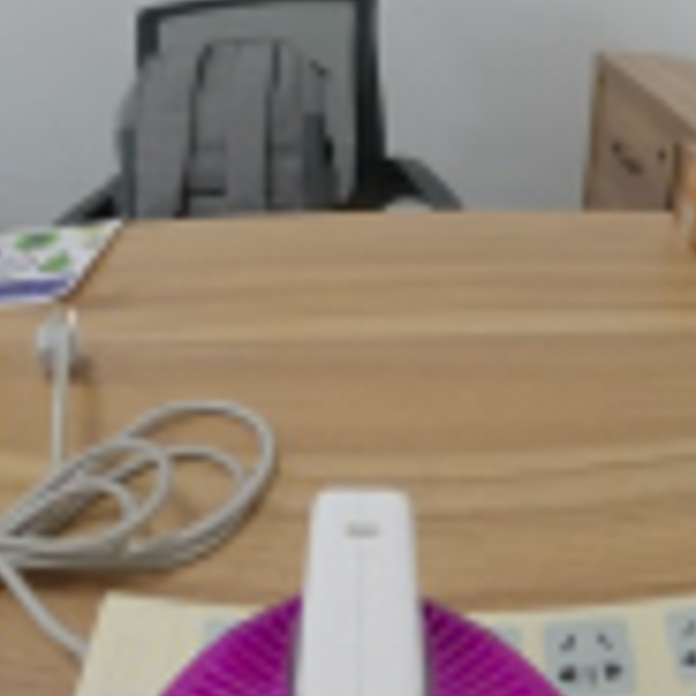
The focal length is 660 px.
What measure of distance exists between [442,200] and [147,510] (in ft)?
2.345

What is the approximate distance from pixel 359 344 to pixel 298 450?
0.098 metres

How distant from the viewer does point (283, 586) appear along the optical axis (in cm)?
28.3

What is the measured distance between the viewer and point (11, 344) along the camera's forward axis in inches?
17.57

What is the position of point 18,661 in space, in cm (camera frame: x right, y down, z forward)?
(-14.8, 14.1, 24.6)

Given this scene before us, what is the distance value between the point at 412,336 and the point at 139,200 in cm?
64.8

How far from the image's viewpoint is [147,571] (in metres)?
0.290

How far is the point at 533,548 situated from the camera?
0.290 m

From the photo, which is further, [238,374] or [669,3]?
[669,3]

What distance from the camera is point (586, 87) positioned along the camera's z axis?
1.502 metres

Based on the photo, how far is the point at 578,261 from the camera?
495mm

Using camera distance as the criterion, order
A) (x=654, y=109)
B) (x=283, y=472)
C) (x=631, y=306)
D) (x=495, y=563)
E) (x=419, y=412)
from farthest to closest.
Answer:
1. (x=654, y=109)
2. (x=631, y=306)
3. (x=419, y=412)
4. (x=283, y=472)
5. (x=495, y=563)

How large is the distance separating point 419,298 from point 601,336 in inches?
5.09

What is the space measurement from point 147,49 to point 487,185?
969 millimetres

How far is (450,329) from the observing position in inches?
17.05

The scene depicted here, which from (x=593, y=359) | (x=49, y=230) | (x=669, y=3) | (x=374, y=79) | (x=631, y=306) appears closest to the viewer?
(x=593, y=359)

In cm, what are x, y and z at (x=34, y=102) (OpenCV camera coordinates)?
(-83.3, -64.4, 152.3)

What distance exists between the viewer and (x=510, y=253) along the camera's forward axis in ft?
1.669

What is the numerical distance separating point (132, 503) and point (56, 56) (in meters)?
1.561

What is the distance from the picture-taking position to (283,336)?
0.436 meters

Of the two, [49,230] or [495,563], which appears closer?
[495,563]

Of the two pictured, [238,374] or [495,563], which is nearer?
[495,563]

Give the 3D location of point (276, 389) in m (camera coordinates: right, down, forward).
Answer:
(-0.043, 0.025, 0.393)
